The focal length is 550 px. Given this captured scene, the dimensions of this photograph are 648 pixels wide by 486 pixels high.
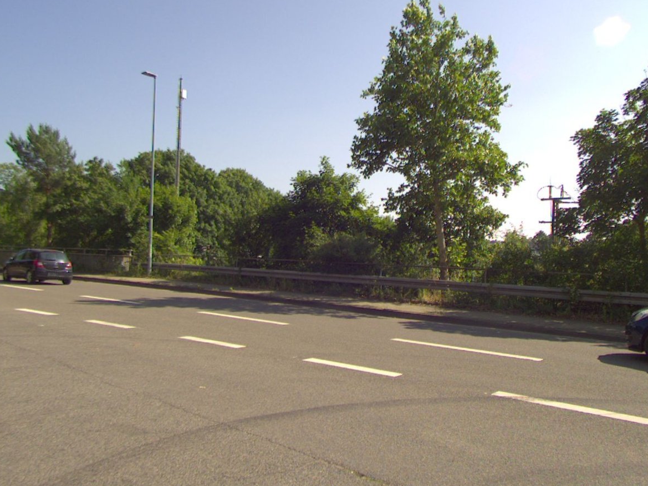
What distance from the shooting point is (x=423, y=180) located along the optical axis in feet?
64.1

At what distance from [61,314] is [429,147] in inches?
448

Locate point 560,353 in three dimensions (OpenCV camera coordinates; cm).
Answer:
(419, 187, 963)

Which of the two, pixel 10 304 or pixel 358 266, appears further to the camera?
pixel 358 266

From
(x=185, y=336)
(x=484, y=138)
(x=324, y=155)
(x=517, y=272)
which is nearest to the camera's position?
(x=185, y=336)

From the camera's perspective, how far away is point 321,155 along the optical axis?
2433 cm

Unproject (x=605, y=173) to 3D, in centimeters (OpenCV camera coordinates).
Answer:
(796, -187, 1544)

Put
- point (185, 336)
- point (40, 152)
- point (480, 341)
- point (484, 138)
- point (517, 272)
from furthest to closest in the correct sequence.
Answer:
point (40, 152)
point (484, 138)
point (517, 272)
point (480, 341)
point (185, 336)

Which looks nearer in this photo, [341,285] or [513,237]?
[513,237]

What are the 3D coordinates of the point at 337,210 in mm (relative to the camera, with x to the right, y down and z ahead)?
(582, -1327, 23304)

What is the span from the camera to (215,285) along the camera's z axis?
77.2ft

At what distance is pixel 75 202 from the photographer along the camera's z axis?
33.5m

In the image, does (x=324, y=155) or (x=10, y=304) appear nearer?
(x=10, y=304)

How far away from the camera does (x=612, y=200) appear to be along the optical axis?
568 inches

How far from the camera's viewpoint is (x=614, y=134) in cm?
1557

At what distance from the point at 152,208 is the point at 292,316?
54.5 ft

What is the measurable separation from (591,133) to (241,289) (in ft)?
43.6

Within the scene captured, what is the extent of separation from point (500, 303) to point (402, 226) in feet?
26.1

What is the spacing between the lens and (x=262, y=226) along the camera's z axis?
2583 centimetres

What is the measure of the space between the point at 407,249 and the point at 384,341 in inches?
607

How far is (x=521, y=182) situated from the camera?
17391mm

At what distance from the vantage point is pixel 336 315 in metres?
15.1

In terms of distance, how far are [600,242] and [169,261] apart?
1987 cm
